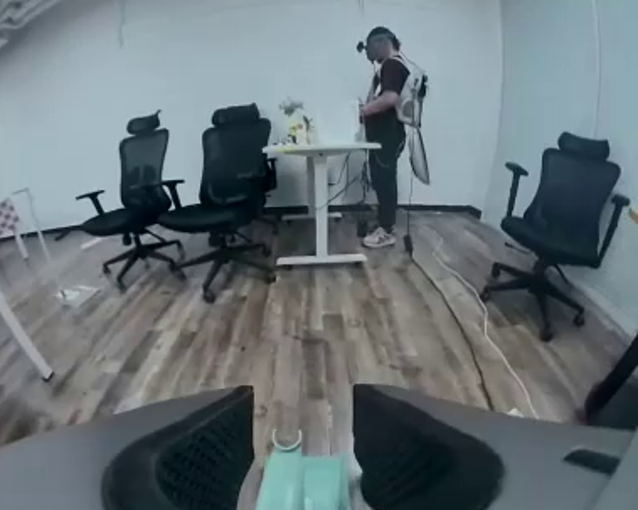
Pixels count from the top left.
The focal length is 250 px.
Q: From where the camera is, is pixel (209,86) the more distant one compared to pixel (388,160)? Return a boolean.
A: True
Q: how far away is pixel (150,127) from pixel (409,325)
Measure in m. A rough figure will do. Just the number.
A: 2.2
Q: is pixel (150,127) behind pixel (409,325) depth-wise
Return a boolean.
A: True
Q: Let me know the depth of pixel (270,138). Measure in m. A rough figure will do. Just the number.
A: 2.4
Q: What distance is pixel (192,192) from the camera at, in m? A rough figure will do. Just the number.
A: 2.5
